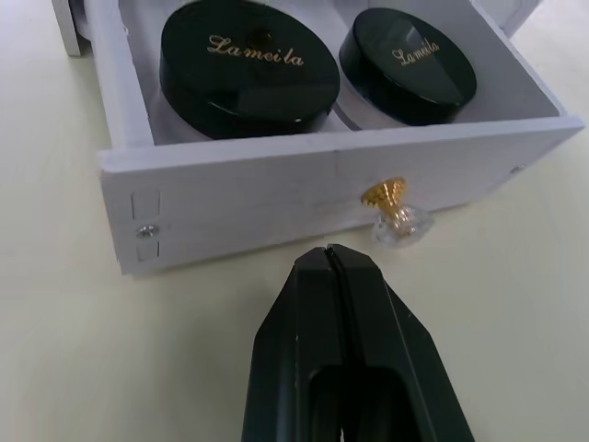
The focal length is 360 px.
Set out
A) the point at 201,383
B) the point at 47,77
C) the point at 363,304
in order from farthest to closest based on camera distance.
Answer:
the point at 47,77
the point at 201,383
the point at 363,304

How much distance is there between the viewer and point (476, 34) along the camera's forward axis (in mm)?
143

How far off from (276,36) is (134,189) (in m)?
0.067

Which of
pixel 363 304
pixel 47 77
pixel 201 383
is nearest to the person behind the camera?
pixel 363 304

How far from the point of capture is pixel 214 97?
0.092 meters

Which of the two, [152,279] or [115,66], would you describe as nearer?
[115,66]

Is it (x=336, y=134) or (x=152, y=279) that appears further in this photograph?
(x=152, y=279)

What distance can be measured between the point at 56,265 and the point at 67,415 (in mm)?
39

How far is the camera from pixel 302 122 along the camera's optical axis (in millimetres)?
96

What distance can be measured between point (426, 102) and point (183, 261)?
0.304ft

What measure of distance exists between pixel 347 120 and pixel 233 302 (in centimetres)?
7.3

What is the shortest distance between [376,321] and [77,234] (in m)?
0.088

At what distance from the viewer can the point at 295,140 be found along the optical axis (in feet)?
0.244

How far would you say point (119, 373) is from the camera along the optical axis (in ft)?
0.288

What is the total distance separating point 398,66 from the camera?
12.3 cm

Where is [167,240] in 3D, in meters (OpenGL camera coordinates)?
(-0.029, -0.005, -0.085)

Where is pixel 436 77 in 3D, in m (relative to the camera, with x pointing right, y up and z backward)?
(0.050, 0.050, -0.127)

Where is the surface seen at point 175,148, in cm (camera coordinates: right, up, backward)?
(-2.1, 1.3, -6.5)

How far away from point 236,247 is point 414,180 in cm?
5.6

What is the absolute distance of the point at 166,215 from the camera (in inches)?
2.97

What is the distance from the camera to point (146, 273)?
3.92 inches

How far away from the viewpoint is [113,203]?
67 millimetres

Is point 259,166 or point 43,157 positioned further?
point 43,157
